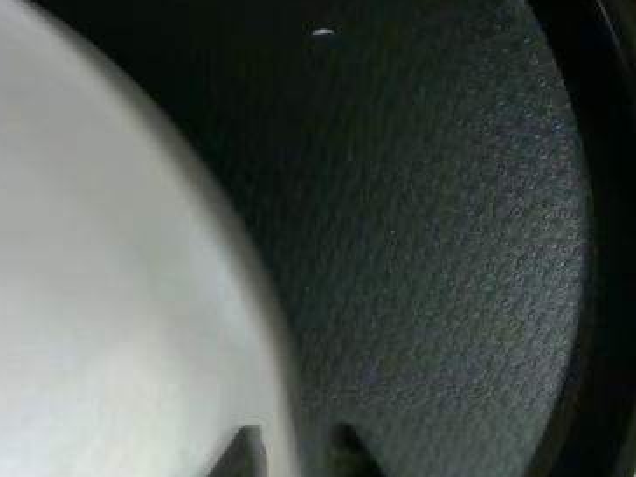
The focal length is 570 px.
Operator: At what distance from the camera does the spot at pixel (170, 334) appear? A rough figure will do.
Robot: 17 cm
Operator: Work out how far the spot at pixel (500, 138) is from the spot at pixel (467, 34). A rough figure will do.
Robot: 3 cm
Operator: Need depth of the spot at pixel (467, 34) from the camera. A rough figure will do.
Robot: 17 cm
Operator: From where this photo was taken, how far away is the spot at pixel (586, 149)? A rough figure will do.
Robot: 17 cm
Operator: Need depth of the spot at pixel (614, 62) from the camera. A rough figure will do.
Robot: 16 cm
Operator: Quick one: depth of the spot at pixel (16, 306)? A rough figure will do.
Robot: 16 cm
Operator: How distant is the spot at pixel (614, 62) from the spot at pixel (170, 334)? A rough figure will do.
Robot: 15 cm
